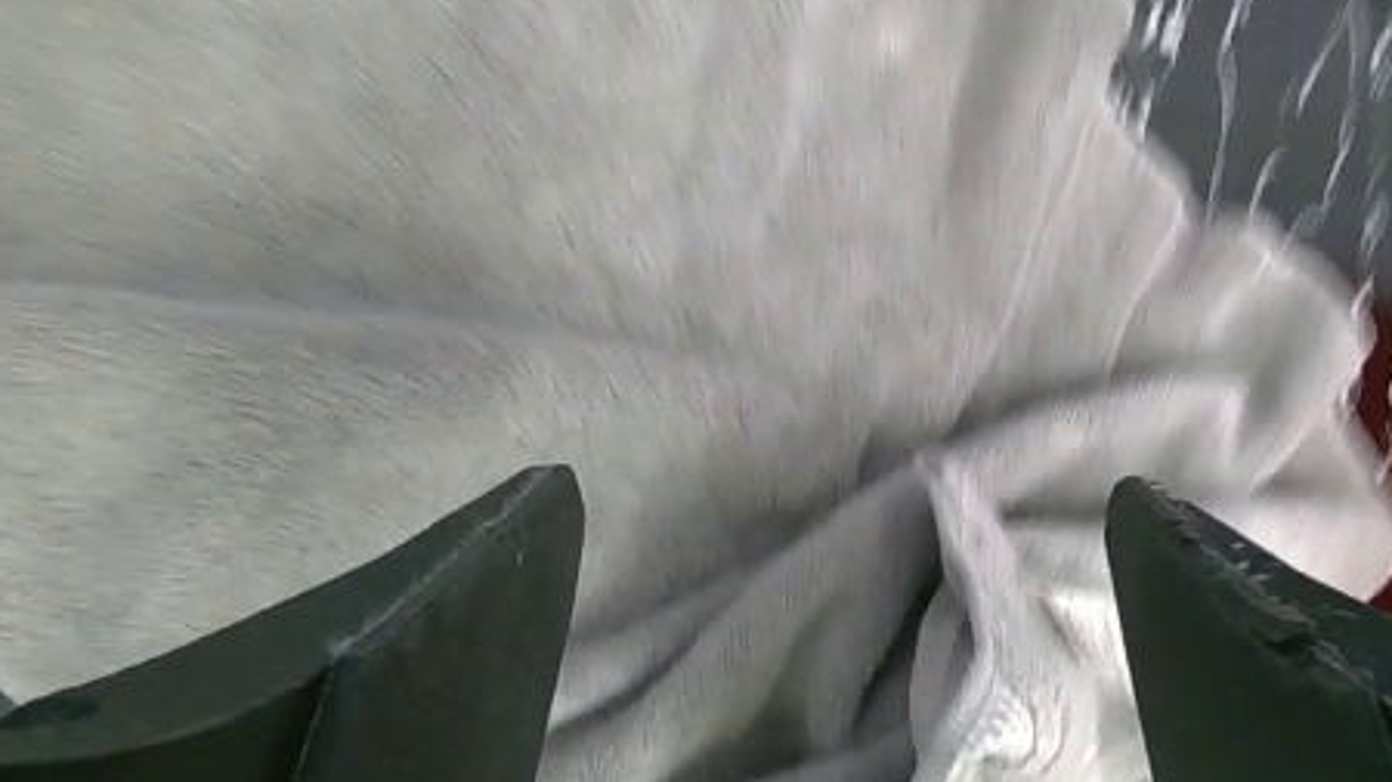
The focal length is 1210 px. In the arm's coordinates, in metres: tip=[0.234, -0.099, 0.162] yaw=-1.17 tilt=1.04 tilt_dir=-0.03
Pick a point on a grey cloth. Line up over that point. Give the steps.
Grey cloth: pixel (453, 47)
Going straight down, the gripper lands at: (448, 457)
Gap right in the picture ≈ -0.003 m
Gap up in the picture ≈ 0.093 m
Picture right, in the arm's axes = (cos(yaw), sin(yaw)) = (cos(-1.17), sin(-1.17)) = (0.390, -0.921)
Picture up, in the arm's axes = (-sin(yaw), cos(yaw)) = (0.921, 0.390)
Move = gap right × picture right + gap up × picture up = -0.003 × (0.390, -0.921) + 0.093 × (0.921, 0.390) = (0.084, 0.039) m
Target = tip + move = (0.234, -0.099) + (0.084, 0.039) = (0.318, -0.060) m
Length of the move = √(0.084² + 0.039²) = 0.093 m
Lined up before the move (within 0.02 m)? 0.093 ≥ 0.02, so no
